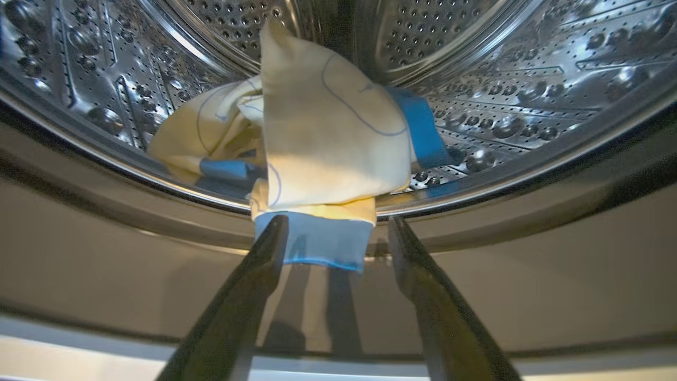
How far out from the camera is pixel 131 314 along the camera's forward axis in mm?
111

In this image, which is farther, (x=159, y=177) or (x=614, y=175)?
(x=159, y=177)

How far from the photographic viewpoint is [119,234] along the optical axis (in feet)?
0.431

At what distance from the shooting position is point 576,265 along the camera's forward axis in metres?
0.100

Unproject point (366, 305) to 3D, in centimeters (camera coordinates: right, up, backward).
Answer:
(1.5, -6.3, -13.5)

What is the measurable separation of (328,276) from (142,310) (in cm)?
9.0

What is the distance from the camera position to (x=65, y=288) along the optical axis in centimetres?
10.2

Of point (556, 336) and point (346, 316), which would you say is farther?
point (346, 316)

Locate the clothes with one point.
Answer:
(328,133)

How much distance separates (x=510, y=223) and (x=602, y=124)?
0.063m

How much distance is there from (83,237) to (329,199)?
0.416ft

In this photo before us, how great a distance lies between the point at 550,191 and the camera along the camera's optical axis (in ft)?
0.405

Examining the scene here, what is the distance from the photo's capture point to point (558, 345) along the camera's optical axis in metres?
0.091

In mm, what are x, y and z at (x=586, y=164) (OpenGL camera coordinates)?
(117, 9, -117)

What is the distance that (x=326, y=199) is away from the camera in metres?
0.168

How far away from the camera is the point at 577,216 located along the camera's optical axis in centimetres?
10.9

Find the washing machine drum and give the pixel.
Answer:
[502,122]

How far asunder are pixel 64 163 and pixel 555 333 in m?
0.236
